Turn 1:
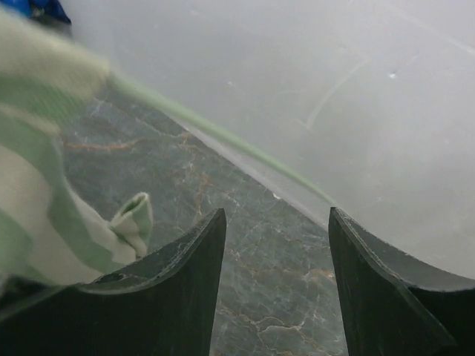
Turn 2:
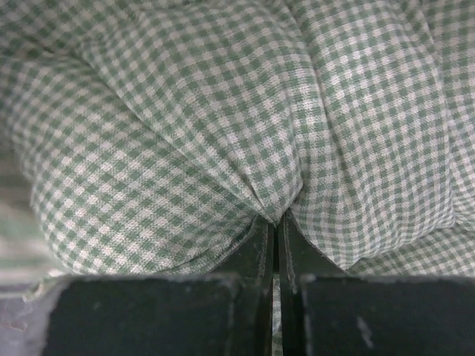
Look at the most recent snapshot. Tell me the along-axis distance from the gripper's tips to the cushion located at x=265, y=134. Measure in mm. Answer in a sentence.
Along where the gripper points, the separation between its tips and the cushion located at x=265, y=134 is 11 mm.
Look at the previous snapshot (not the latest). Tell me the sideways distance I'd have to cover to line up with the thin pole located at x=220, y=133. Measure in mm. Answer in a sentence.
The left/right gap between the gripper fingers and the thin pole located at x=220, y=133 measures 71 mm to the left.
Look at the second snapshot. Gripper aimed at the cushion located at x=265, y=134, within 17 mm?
nope
